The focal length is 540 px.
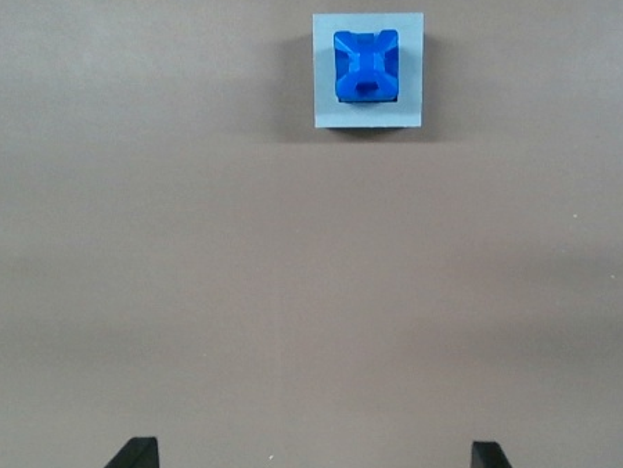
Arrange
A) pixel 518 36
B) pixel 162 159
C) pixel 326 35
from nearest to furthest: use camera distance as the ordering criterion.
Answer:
pixel 326 35 → pixel 518 36 → pixel 162 159

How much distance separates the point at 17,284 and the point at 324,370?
346 mm

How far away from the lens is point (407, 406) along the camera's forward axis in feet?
1.928

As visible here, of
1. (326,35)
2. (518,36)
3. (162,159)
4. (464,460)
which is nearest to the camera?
(326,35)

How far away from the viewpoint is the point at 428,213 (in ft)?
1.784

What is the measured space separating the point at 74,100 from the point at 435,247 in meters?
0.393

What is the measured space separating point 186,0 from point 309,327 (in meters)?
0.348

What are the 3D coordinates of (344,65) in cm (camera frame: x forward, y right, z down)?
(43.4, 2.7, -13.5)

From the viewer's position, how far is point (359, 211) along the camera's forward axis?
21.65 inches

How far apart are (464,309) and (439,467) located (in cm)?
19.6

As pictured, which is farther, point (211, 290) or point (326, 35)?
point (211, 290)

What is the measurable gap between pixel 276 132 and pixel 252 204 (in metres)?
0.077

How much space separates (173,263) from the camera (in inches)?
22.83

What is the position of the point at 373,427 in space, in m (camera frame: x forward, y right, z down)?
(0.597, 0.071, 0.221)

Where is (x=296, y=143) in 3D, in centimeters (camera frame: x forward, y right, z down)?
(54.3, -1.3, -9.1)

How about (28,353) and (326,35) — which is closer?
(326,35)

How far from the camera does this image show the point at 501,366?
0.568 m

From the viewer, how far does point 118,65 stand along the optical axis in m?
0.545

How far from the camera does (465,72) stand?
1.685 ft

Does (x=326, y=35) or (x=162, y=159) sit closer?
(x=326, y=35)

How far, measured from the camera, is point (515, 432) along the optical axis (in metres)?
0.582

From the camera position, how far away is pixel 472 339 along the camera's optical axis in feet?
1.856

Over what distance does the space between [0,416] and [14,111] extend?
345mm
